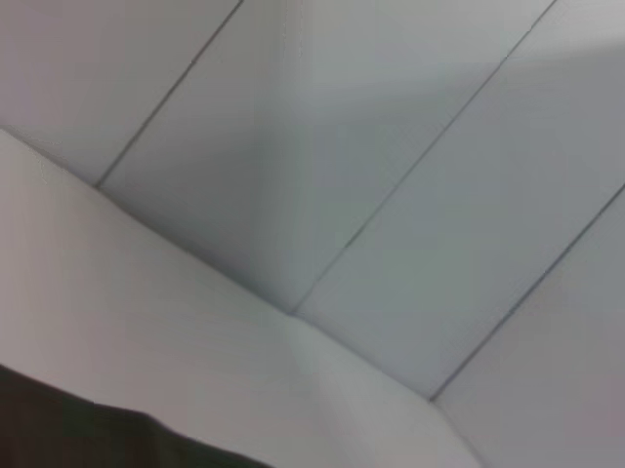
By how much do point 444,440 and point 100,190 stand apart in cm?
64.8

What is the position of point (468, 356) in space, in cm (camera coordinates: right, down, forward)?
(29.8, 21.9, 109.8)

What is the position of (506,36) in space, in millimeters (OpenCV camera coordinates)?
(302, -304, 906)

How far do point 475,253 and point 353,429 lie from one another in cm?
44.1

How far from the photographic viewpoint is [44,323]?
44.0 cm

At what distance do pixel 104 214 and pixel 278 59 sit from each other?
31.3 centimetres

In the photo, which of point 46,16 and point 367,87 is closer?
point 46,16

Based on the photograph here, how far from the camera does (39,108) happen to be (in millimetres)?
747

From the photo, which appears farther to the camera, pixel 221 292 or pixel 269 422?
pixel 221 292

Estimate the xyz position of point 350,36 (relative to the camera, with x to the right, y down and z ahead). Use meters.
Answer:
(0.062, -0.282, 0.837)

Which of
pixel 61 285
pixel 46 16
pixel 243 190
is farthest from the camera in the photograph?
pixel 243 190

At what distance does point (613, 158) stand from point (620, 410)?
42.9cm

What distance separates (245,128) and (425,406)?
0.587m

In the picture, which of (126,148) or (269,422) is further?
(126,148)

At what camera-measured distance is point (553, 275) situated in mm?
1062

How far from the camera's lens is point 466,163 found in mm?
959

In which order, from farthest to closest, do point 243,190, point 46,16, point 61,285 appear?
point 243,190 → point 46,16 → point 61,285

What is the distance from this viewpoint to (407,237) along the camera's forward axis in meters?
0.973

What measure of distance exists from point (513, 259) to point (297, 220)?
40.7 cm

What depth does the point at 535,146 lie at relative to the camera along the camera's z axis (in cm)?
98.4

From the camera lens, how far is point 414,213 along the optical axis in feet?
3.157

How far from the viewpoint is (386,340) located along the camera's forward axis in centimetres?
103.2

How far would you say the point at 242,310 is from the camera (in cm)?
79.6
